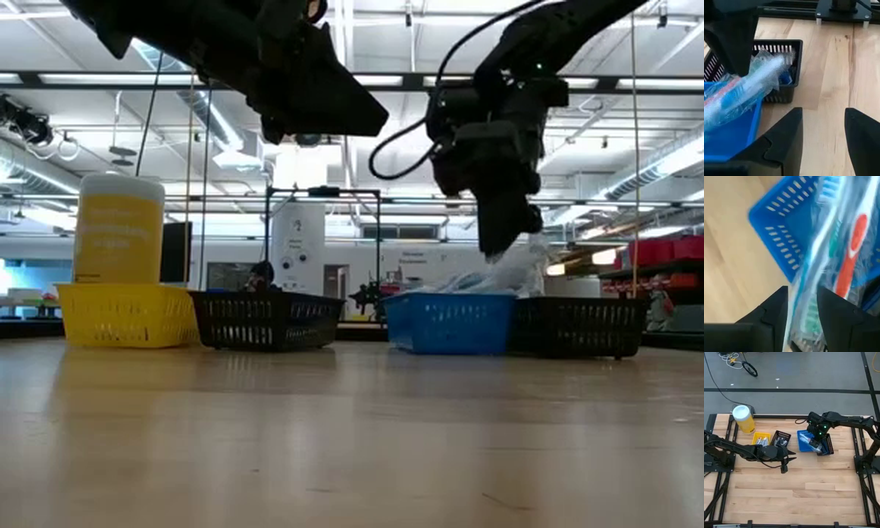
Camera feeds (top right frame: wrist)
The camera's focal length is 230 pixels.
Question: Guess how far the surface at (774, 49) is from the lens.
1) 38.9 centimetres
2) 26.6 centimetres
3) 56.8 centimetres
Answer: 1

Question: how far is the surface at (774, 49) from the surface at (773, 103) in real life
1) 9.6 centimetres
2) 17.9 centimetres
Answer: 1

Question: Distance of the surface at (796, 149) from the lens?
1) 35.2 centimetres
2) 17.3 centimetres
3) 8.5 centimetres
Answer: 3

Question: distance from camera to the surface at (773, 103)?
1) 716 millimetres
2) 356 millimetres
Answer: 2

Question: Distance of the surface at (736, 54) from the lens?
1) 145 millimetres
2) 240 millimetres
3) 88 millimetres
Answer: 2

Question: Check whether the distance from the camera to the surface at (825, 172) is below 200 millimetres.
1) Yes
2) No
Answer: 2

